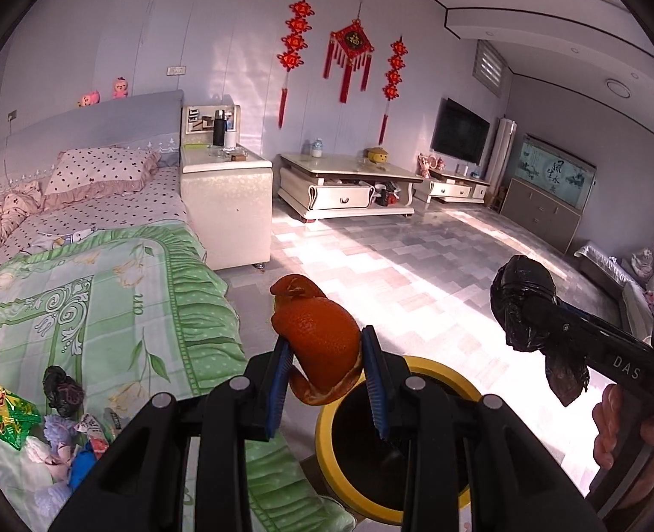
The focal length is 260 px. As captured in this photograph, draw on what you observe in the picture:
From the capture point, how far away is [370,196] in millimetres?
2299

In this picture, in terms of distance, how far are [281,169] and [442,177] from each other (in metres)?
2.343

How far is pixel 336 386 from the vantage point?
106 mm

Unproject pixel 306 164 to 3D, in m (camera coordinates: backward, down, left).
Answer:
(-2.038, -0.832, 0.172)

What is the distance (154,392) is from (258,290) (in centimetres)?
104.9

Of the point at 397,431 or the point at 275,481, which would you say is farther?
the point at 275,481

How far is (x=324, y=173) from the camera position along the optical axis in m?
1.933

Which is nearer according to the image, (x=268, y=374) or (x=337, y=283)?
(x=268, y=374)

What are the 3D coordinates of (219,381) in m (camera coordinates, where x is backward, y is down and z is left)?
(-0.348, 0.176, 0.164)

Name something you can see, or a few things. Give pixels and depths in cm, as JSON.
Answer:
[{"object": "orange peel", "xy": [321, 341], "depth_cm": 10.5}, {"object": "yellow bin", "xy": [327, 429], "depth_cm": 28.8}]

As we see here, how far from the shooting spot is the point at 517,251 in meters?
2.592

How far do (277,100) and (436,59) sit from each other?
7.676ft

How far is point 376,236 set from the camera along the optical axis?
2122mm

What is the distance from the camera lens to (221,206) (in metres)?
1.173

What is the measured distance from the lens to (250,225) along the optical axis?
4.277ft

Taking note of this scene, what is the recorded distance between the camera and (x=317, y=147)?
2.291m

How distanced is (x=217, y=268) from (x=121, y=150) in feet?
3.484

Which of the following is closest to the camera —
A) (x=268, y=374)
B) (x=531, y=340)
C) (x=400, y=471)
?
(x=268, y=374)
